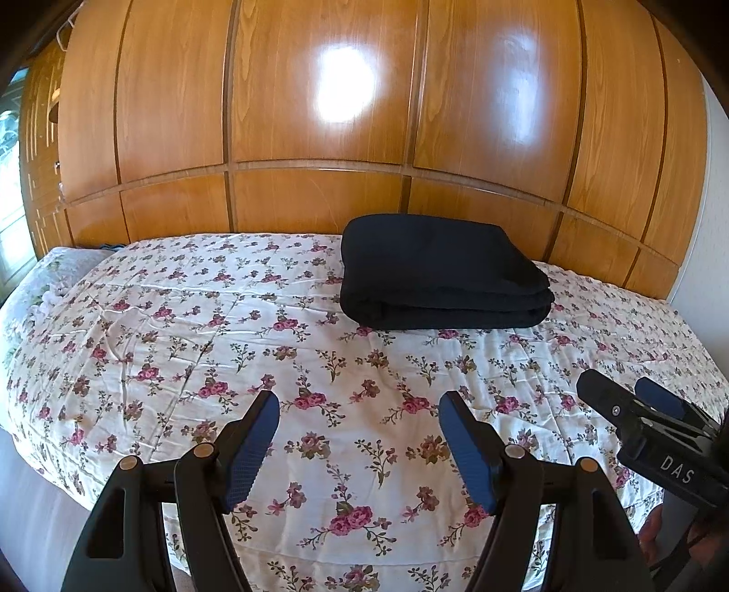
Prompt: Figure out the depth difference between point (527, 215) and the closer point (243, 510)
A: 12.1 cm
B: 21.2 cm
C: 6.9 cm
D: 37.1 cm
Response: D

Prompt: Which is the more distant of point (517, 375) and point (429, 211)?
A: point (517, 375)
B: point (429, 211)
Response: B

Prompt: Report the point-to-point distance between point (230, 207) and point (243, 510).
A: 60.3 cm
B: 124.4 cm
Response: A

